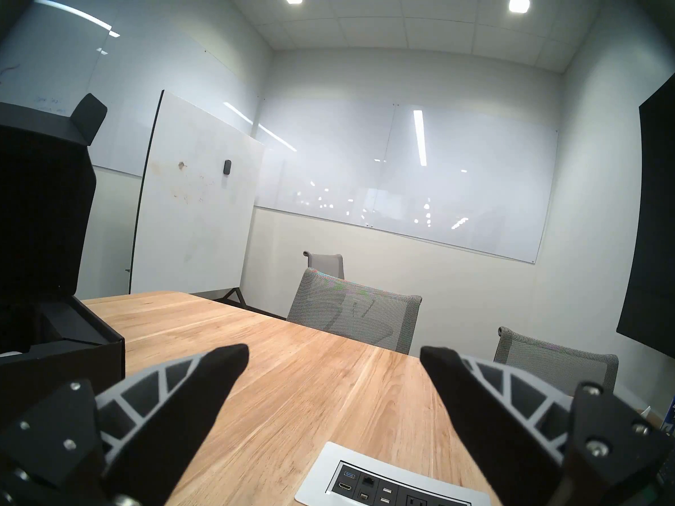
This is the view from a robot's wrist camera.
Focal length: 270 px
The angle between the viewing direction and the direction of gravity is 87 deg.
